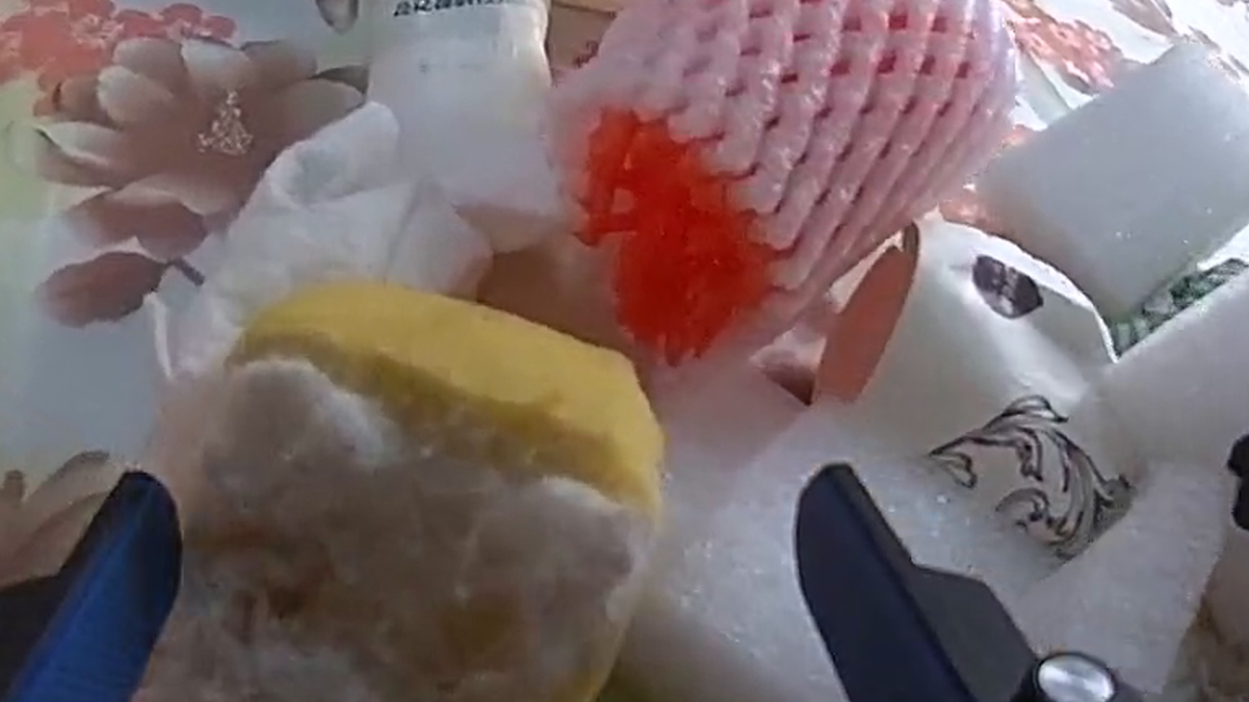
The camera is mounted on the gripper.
The distance between the lens and the worn yellow sponge at [491, 389] is 4 inches.
The longest measurement of the worn yellow sponge at [491, 389] is around 2 inches.
